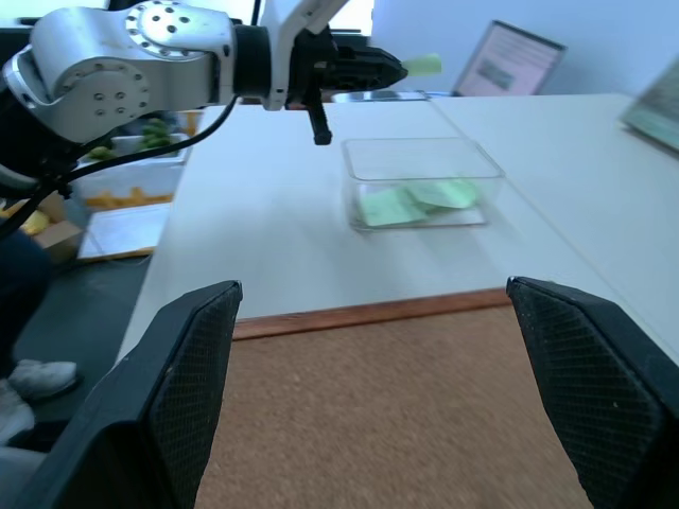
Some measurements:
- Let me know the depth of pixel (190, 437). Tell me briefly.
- 6.8 cm or so.
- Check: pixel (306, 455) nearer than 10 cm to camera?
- No
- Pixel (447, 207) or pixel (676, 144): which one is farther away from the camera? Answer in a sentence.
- Pixel (676, 144) is further.
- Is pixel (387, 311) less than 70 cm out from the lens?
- Yes
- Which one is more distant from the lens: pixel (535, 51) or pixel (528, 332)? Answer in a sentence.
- I think pixel (535, 51).
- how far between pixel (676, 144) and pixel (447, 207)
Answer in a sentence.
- They're about 40.6 cm apart.
